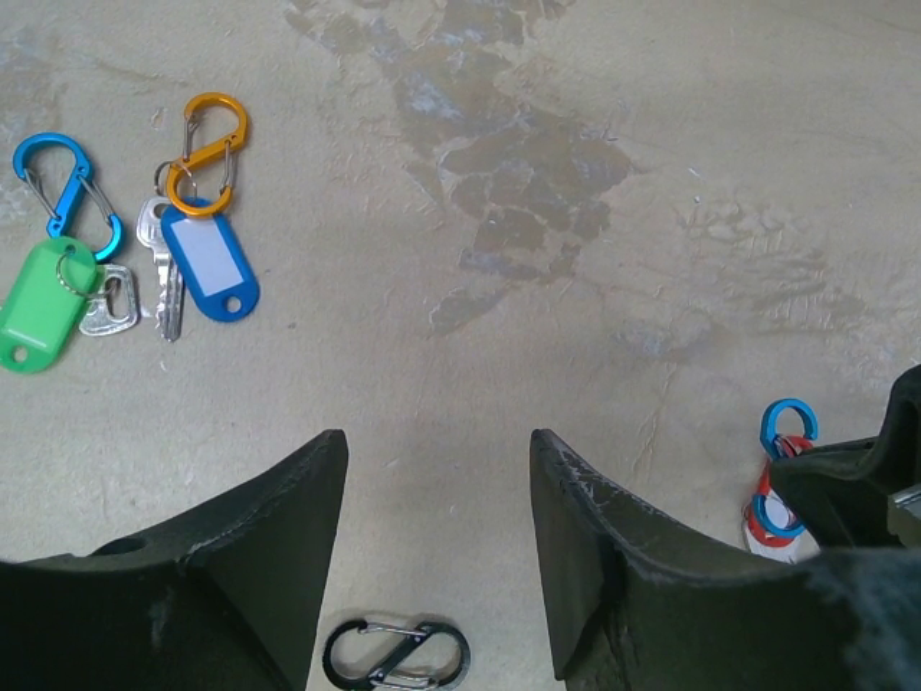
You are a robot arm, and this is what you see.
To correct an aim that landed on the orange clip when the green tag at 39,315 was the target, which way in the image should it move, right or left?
left
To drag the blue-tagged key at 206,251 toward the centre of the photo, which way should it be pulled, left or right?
right
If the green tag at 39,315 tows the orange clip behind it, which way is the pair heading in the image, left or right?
left
